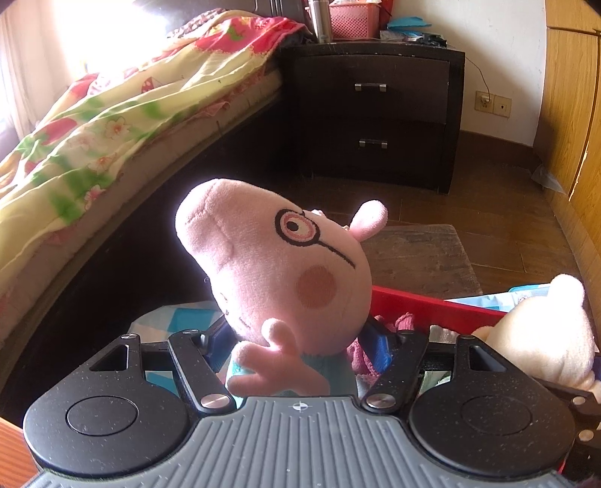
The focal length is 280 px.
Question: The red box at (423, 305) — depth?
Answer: Approx. 8.2 in.

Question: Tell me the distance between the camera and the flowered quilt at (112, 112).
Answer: Approx. 14.0 in.

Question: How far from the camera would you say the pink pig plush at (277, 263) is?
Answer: Approx. 3.6 in.

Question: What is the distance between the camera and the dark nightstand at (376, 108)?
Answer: Approx. 27.9 in.

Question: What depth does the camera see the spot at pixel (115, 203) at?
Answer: Approx. 13.5 in.

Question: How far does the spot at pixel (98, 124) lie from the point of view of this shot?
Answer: Approx. 12.9 in.

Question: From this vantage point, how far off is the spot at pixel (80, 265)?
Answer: Approx. 12.1 in.

